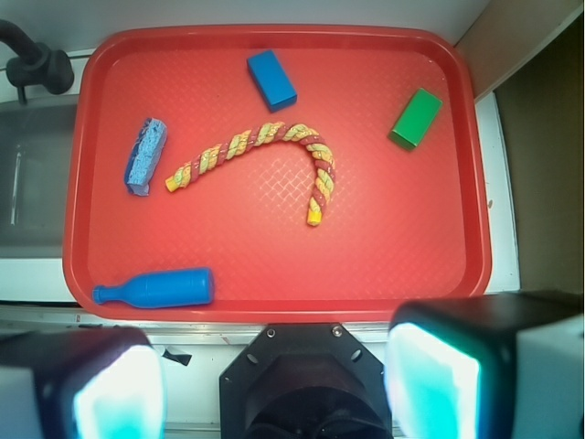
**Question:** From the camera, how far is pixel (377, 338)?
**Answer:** 27.9 cm

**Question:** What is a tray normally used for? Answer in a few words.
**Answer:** Carrying or holding items

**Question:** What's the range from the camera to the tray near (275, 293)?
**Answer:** 28.1 cm

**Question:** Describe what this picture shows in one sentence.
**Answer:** A robot gripper is positioned over a tray that holds a twisted rope-like object, a toy bottle and a few small blocks.

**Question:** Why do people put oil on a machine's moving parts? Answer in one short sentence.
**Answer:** Oil reduces friction and wear between the parts.

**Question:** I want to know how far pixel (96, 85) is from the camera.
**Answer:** 29.7 cm

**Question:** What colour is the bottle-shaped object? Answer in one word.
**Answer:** Blue

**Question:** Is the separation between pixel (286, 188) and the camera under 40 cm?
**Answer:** yes

